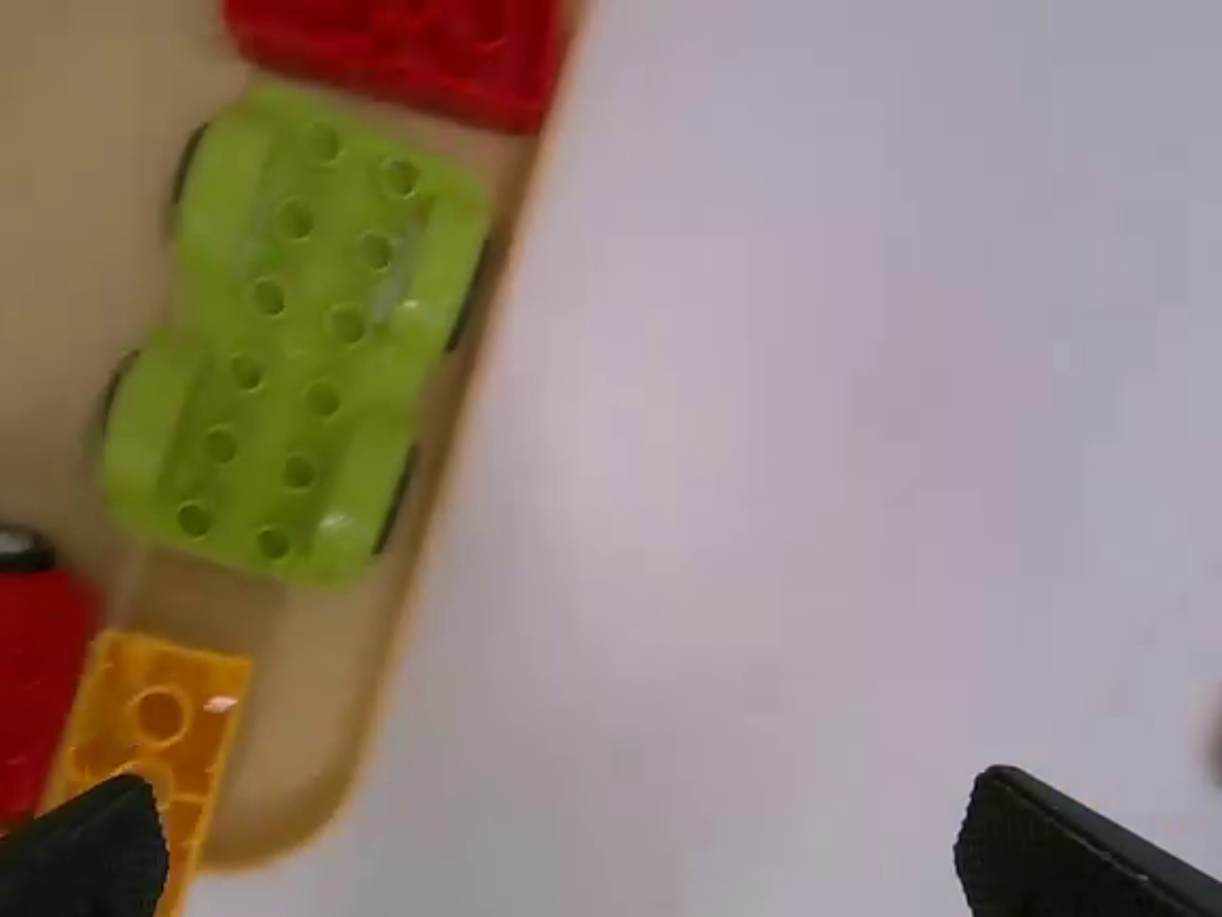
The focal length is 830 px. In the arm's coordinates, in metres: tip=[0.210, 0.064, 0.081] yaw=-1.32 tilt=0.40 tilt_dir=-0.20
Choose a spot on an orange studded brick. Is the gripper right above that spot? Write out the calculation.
Orange studded brick: at (149, 733)
Where the gripper would land: (478, 605)
Offset right in the image ≈ -0.073 m
Offset up in the image ≈ -0.019 m
Image right, in the arm's axes = (cos(yaw), sin(yaw)) = (cos(-1.32), sin(-1.32)) = (0.248, -0.969)
Image up, in the arm's axes = (-sin(yaw), cos(yaw)) = (0.969, 0.248)
Move = offset right × image right + offset up × image up = -0.073 × (0.248, -0.969) + (-0.019) × (0.969, 0.248) = (-0.037, 0.066) m
New position = tip + move = (0.210, 0.064) + (-0.037, 0.066) = (0.173, 0.130) m
Length of the move = √((-0.037)² + 0.066²) = 0.076 m
Lined up (within 0.02 m)? 0.076 ≥ 0.02, so no
